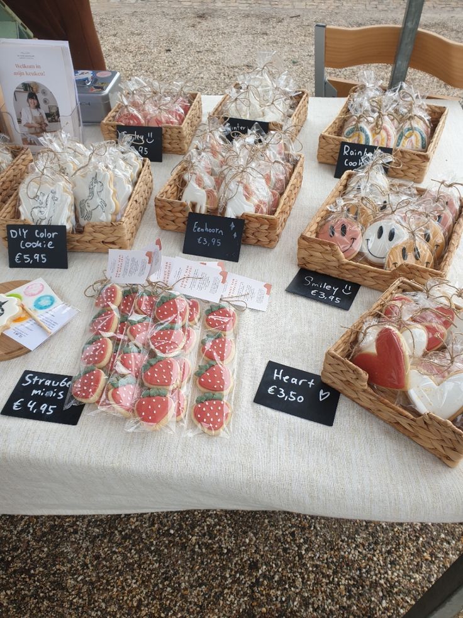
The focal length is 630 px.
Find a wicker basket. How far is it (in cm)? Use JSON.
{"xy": [252, 221], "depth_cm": 104.5}
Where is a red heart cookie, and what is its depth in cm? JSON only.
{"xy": [386, 360], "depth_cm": 81.4}
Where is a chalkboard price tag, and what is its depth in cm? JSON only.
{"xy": [297, 394], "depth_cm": 87.8}
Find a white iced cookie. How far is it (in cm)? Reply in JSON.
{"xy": [94, 195], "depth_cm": 104.4}
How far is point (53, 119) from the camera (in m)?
1.23
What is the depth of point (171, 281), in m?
1.01
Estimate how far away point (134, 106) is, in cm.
128.6
